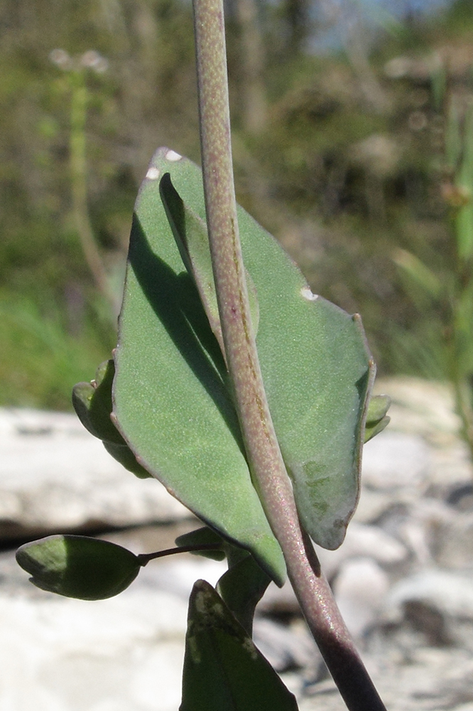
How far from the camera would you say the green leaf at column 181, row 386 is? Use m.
Roughly 0.110 meters.

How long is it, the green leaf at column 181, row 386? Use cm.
Probably 3.9 centimeters.

